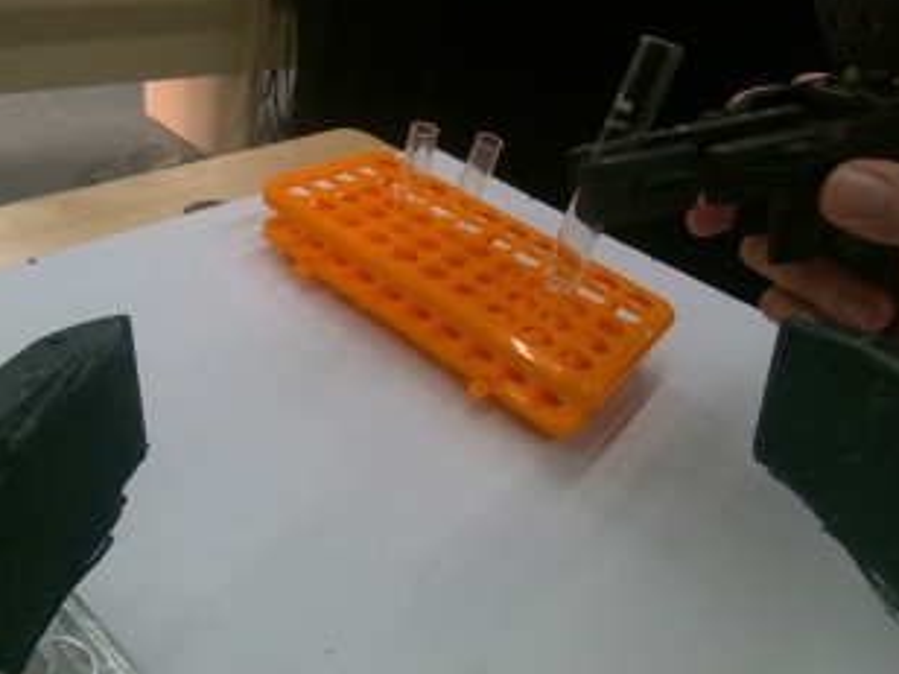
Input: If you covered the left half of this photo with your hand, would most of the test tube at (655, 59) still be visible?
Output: Yes.
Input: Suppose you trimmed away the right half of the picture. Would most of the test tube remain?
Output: No.
